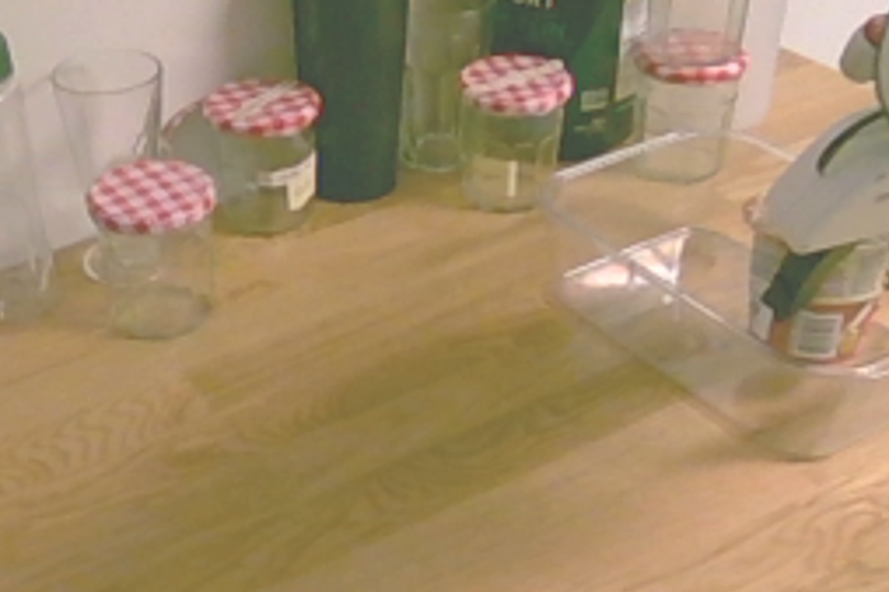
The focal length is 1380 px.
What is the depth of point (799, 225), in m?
0.68
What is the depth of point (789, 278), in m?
0.78
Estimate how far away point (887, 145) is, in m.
0.64
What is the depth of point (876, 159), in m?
0.64
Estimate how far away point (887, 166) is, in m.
0.64
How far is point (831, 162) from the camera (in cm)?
65.2
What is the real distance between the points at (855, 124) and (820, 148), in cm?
3.0
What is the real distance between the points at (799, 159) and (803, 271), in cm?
10.9
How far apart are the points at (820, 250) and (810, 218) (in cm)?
7.7
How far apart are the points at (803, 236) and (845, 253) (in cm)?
7.2
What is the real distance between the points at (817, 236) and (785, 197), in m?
0.03
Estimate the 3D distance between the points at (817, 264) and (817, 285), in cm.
1.8
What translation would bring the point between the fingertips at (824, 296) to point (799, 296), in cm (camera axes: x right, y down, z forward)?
-3.0, 0.3, -4.2
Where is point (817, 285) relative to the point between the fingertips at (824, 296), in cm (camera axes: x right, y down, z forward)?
-2.5, -0.2, -5.3
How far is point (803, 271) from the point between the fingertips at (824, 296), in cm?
6.2
